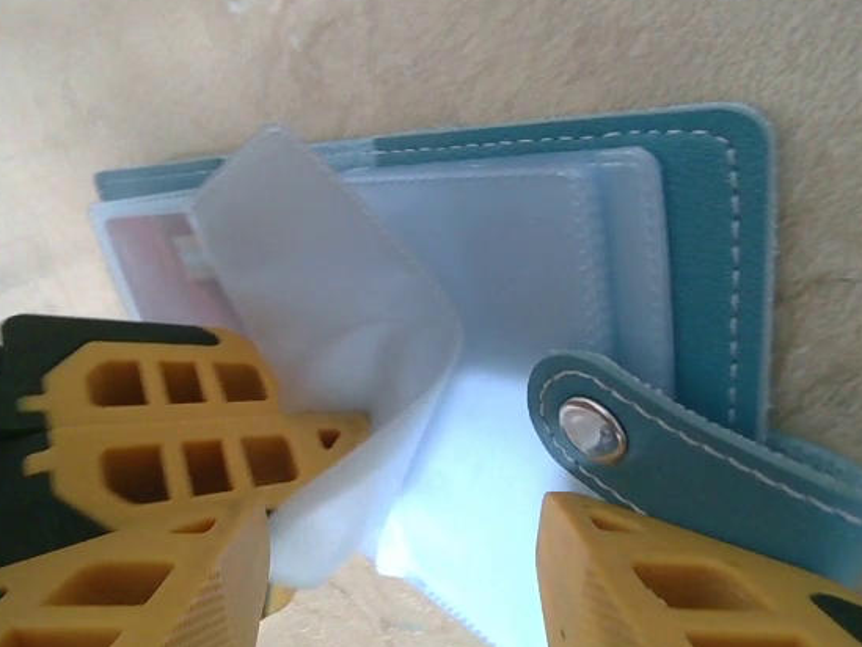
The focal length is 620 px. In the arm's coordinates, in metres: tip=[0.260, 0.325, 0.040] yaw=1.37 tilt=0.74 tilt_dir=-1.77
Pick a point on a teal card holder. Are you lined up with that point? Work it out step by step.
Teal card holder: at (699, 241)
Spot straight below the gripper: (490, 449)
Gap right in the image ≈ 0.026 m
Gap up in the image ≈ 0.045 m
Image right, in the arm's axes = (cos(yaw), sin(yaw)) = (cos(1.37), sin(1.37)) = (0.199, 0.980)
Image up, in the arm's axes = (-sin(yaw), cos(yaw)) = (-0.980, 0.199)
Move = gap right * image right + gap up * image up = 0.026 * (0.199, 0.980) + 0.045 * (-0.980, 0.199) = (-0.039, 0.034) m
New position = tip + move = (0.260, 0.325) + (-0.039, 0.034) = (0.221, 0.359) m
Distance to move = sqrt((-0.039)^2 + 0.034^2) = 0.052 m
Lined up (within 0.02 m)? 0.052 >= 0.02, so no
